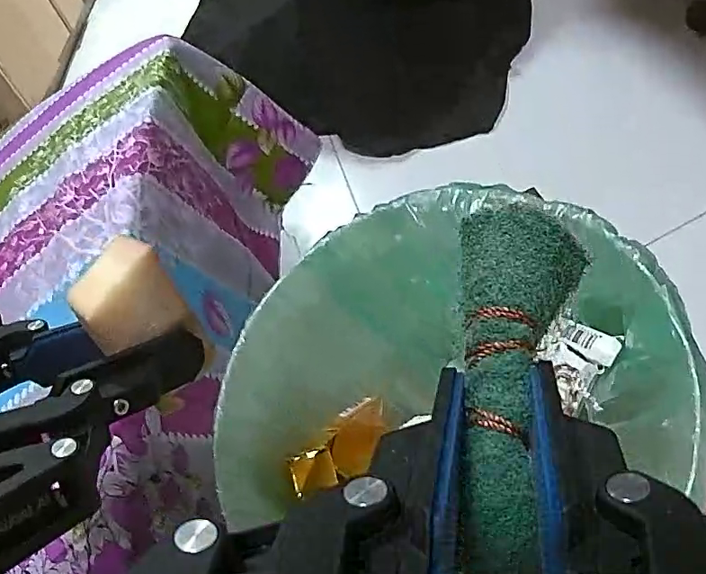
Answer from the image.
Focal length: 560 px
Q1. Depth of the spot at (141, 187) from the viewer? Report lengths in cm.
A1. 38.4 centimeters.

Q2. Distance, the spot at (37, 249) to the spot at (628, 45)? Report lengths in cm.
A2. 112.3 centimeters.

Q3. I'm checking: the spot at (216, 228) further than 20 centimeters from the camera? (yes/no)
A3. Yes.

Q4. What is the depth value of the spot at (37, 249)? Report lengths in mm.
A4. 392 millimeters.

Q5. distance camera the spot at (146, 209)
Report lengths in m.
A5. 0.380 meters.

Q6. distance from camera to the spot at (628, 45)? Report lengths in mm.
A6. 981 millimeters.

